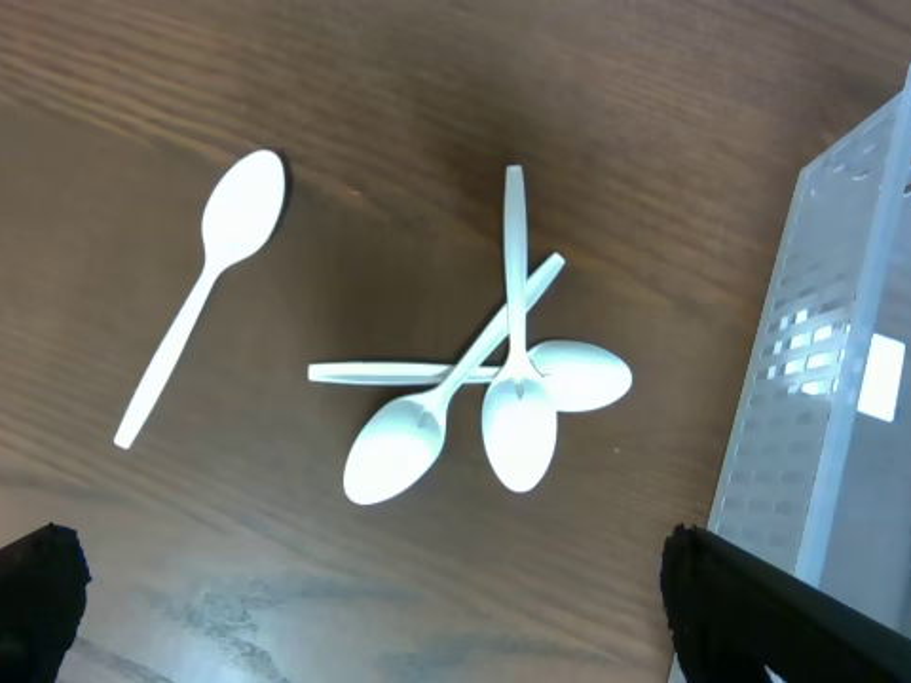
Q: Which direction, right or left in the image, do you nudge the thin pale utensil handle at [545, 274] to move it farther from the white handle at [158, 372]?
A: right
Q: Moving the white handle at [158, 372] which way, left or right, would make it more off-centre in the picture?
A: left
